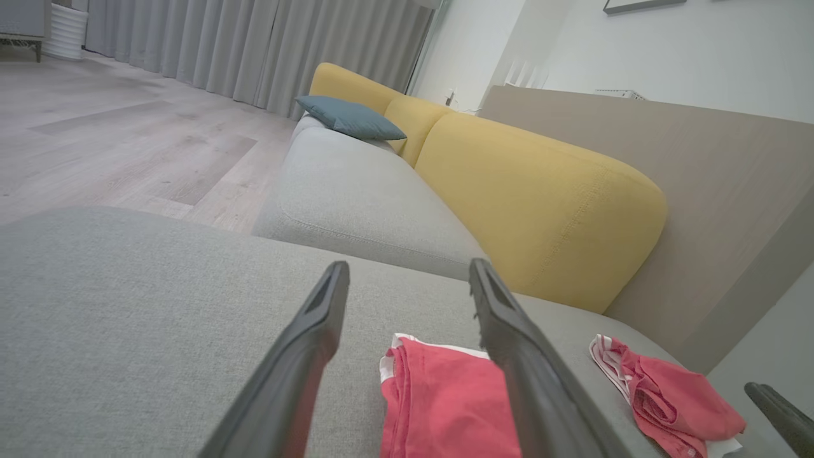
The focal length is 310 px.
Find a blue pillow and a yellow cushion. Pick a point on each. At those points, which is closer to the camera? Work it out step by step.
Blue pillow: pixel (346, 116), depth ≈ 160.2 cm
Yellow cushion: pixel (561, 210), depth ≈ 70.6 cm
Depths: 70.6 < 160.2
Closer to the camera: yellow cushion
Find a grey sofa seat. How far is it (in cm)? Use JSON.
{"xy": [351, 204], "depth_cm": 69.2}
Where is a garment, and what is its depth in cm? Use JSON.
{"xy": [685, 415], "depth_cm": 34.3}
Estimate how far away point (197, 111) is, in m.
2.25
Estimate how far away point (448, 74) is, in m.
2.44
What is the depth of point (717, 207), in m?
0.68
